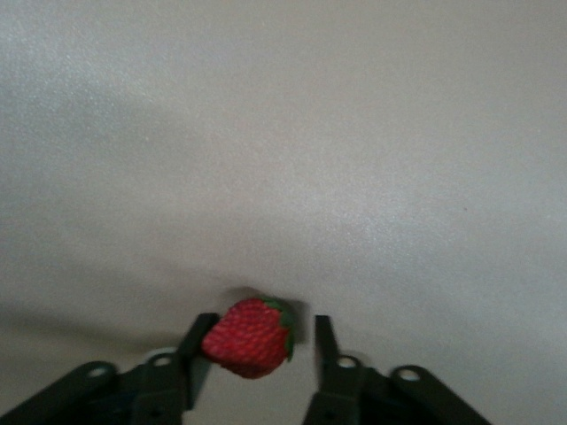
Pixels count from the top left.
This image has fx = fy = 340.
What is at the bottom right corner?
It is a black gripper finger with silver-coloured screws.
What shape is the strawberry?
Rounded and roughly conical
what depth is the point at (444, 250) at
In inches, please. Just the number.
6.8
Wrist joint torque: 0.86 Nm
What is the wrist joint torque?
The wrist joint torque is 0.86 Nm.
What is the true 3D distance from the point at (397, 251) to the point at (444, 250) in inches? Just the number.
1.0
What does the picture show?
A red strawberry with green leaves sits between two black gripper fingers above a plain, pale grey surface.
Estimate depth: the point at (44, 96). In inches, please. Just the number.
5.1
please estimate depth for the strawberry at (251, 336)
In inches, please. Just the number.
5.3
